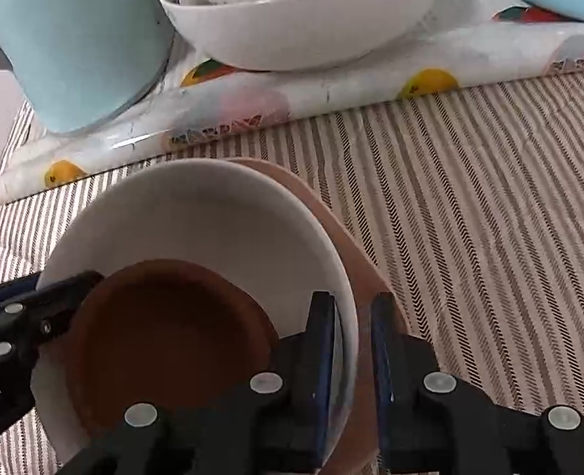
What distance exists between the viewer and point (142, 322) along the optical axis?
0.12 m

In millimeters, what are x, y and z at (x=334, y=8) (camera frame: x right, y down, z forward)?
(18, -110, 173)

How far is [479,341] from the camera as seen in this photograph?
0.16m

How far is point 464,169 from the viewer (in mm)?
202

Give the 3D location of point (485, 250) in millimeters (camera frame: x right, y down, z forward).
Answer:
(93, 7, 179)

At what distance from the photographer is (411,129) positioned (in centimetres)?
22.1

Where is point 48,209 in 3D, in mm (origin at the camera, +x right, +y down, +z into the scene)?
(-179, -16, 256)

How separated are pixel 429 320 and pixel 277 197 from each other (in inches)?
3.78

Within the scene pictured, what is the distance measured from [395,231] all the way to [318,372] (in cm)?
12.2

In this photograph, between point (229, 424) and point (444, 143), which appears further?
point (444, 143)

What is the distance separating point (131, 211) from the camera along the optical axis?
0.14m

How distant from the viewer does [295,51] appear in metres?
0.20

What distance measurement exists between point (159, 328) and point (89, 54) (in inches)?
8.38

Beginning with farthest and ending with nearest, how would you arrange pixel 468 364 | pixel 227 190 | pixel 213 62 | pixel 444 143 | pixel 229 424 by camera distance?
pixel 213 62, pixel 444 143, pixel 468 364, pixel 227 190, pixel 229 424

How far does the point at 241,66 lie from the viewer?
229 millimetres

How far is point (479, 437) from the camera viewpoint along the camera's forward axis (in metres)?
0.06

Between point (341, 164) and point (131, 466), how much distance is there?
0.19 meters

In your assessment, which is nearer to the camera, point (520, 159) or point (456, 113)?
point (520, 159)

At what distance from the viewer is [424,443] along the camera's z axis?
6.8cm

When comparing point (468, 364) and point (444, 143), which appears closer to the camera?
point (468, 364)

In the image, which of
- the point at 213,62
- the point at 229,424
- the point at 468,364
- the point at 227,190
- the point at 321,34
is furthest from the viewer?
the point at 213,62

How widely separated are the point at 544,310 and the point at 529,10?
10.15 inches

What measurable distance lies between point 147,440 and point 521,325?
160 millimetres
